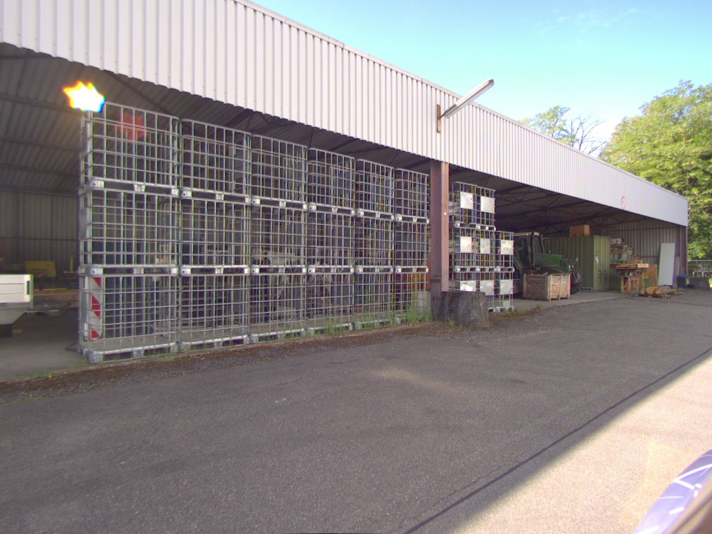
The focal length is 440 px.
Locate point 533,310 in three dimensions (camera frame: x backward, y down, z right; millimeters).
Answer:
(-13567, 1256, 5297)

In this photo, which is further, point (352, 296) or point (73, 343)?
point (352, 296)

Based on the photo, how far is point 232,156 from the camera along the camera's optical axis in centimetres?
702

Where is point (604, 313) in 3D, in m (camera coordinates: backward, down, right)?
(-13.14, 1.30, 7.15)

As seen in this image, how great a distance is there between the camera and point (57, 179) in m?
15.9

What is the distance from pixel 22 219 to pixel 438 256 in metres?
15.9

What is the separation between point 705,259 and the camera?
39285 mm

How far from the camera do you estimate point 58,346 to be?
689 cm

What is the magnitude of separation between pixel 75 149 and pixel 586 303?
17.5m

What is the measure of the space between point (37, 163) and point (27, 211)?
364cm

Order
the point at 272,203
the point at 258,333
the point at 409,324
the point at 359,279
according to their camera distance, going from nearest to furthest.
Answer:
the point at 258,333 < the point at 272,203 < the point at 409,324 < the point at 359,279

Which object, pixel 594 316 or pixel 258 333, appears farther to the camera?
pixel 594 316

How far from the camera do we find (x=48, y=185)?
16676 millimetres

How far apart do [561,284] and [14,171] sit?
20.5 metres

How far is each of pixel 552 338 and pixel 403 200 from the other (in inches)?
184

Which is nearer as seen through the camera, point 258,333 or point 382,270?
point 258,333

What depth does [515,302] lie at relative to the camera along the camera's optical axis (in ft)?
52.0

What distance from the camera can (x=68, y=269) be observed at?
1761 cm

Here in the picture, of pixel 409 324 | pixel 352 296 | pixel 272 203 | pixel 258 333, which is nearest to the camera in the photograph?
pixel 258 333

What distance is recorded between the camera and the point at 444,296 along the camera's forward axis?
10.8m

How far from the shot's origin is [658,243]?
3079cm

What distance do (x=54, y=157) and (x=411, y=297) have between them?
1229cm

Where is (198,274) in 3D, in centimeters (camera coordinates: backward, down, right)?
(-780, 13, -283)
